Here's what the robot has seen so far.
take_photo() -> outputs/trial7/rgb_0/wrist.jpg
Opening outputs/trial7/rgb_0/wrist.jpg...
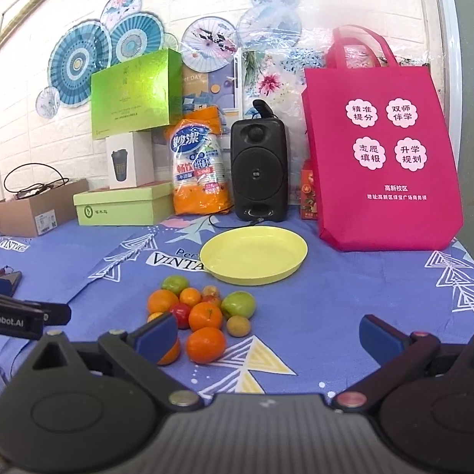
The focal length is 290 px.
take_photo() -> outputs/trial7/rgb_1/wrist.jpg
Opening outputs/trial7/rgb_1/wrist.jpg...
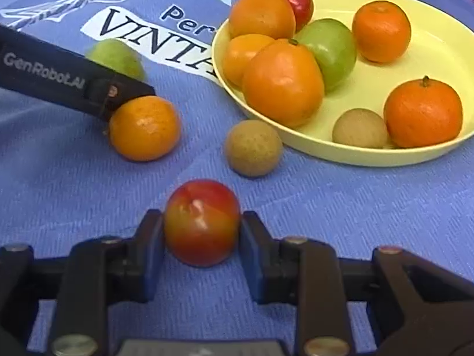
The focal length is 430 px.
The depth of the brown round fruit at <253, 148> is 18.6 cm.
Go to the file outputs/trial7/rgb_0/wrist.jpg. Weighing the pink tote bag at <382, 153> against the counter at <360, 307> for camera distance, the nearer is the counter.
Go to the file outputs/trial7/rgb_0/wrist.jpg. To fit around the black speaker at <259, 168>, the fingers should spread 12.8 cm.
